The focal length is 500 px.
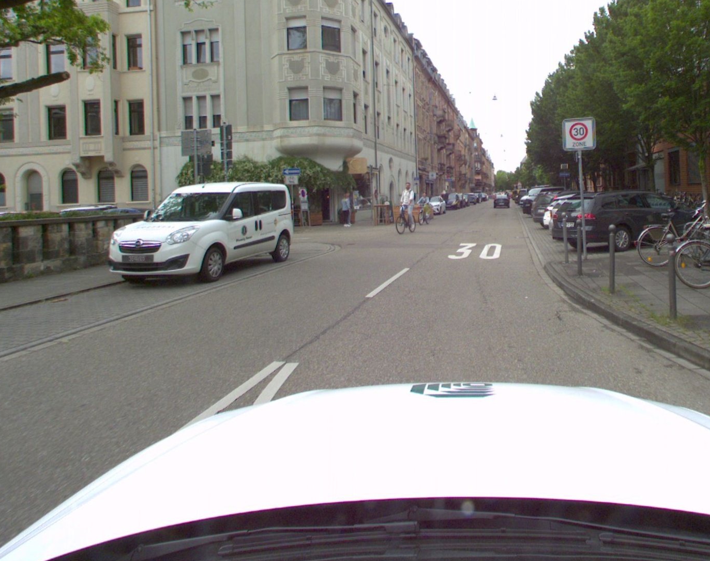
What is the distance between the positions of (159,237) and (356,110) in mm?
20967

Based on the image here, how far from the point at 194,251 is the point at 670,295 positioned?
7.62 metres

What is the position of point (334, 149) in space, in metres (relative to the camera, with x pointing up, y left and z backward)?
(6.83, 0.97, -26.50)

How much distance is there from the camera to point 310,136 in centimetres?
2593

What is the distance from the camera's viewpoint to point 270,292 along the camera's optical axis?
8655mm

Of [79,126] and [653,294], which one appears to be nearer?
[653,294]

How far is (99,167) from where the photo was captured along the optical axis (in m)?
30.8

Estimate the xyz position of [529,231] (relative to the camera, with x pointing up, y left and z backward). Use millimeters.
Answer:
(1822, -6993, -19083)

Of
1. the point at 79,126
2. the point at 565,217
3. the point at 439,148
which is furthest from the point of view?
the point at 439,148

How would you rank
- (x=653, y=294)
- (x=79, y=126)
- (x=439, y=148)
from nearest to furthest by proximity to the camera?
1. (x=653, y=294)
2. (x=79, y=126)
3. (x=439, y=148)

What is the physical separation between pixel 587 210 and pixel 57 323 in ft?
33.6

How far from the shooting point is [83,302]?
8.70 meters

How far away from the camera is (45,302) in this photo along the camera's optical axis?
8.87 metres

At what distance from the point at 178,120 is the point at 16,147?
10.3 meters

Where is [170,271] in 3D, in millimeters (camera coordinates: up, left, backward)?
(210, 2972, -9202)

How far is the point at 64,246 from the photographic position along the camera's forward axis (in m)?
11.6

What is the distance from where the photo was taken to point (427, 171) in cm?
5364

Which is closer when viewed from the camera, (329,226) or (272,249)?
(272,249)

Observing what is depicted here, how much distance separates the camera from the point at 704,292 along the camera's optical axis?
6.01 metres

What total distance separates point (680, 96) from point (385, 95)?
2407 cm

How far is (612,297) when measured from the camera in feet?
20.9

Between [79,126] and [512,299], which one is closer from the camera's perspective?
[512,299]

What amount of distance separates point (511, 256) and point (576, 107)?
74.7 feet
